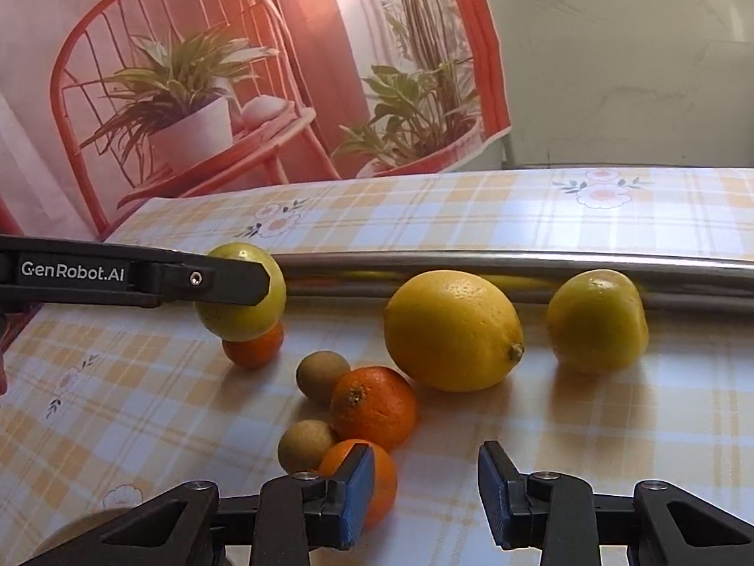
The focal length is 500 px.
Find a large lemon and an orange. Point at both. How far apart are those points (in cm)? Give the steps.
Large lemon: pixel (454, 330), depth ≈ 20.1 cm
Orange: pixel (373, 402), depth ≈ 20.3 cm
Gap across the image ≈ 4.4 cm
Depth gap = 20.3 - 20.1 = 0.2 cm
Straight-line distance = sqrt(gap across the image^2 + depth gap^2) = sqrt(4.4^2 + 0.2^2) = 4.4 cm
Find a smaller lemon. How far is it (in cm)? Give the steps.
Location: (597, 321)
Edge pixels: (585, 272), (606, 372)
Size in pixels = sqrt((606 - 585)^2 + (372 - 272)^2) = 102 px
Physical size ≈ 4.3 cm
Depth = focal length * physical size / size in pixels = 500 * 4.3 / 102 = 21.1 cm
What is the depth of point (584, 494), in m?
0.086
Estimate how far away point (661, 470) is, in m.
0.176
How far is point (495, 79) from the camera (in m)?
1.035
